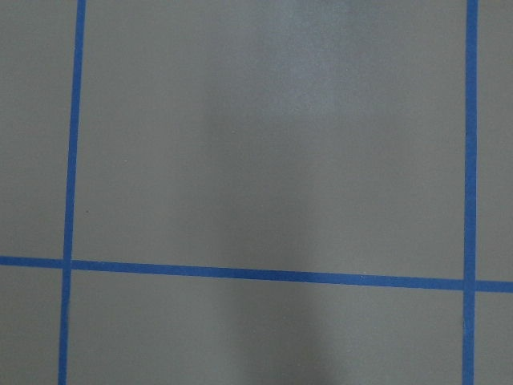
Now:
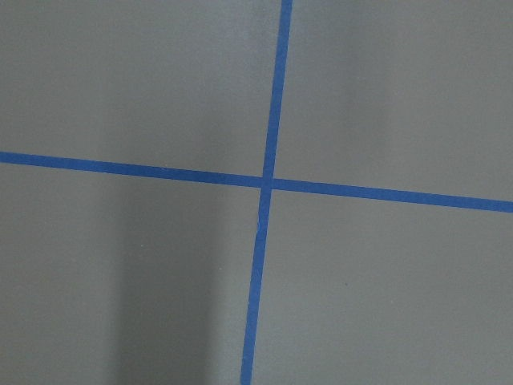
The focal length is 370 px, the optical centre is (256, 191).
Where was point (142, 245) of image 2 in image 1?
[347, 352]
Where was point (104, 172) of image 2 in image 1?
[304, 282]
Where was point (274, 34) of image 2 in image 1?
[462, 137]
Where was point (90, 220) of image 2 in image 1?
[295, 329]
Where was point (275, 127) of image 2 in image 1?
[472, 229]
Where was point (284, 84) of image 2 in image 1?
[478, 186]
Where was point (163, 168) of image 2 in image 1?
[361, 275]
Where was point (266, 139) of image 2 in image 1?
[464, 241]
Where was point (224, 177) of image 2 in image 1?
[423, 282]
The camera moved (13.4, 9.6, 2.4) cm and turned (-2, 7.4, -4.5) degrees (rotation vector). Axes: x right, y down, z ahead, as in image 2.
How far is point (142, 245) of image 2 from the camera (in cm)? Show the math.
Match in image 1: (347, 352)
Lens distortion: small
Without the rotation = (347, 352) rotated by (2, -7.4, 4.5) degrees = (285, 338)
Disparity in x = 285 - 142 = 143 px
Pixels from centre = 285 - 256 = 29 px
Depth = (focal length · move right - pixels from centre · move ahead) / disparity = (370 · 13.4 - 29 · 2.4) / 143 = (4958 - 69.6) / 143 = 4888.4 / 143 = 34.2 cm
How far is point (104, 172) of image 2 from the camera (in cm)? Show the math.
Match in image 1: (304, 282)
Lens distortion: small
Without the rotation = (304, 282) rotated by (2, -7.4, 4.5) degrees = (249, 269)
Disparity in x = 249 - 104 = 145 px
Pixels from centre = 249 - 256 = -7 px
Depth = (focal length · move right - pixels from centre · move ahead) / disparity = (370 · 13.4 - (-7) · 2.4) / 145 = (4958 - (-16.8)) / 145 = 4974.8 / 145 = 34.3 cm
